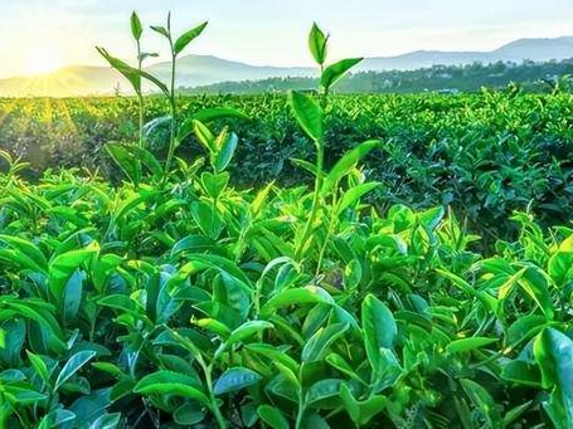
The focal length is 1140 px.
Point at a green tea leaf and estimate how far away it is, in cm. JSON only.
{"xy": [307, 115], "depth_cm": 113.2}
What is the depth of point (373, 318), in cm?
107.1
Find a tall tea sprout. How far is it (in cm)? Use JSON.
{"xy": [316, 133], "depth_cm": 114.3}
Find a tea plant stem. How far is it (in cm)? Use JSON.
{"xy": [171, 100], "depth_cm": 134.9}
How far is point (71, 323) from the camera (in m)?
1.212
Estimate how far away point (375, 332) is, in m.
1.064
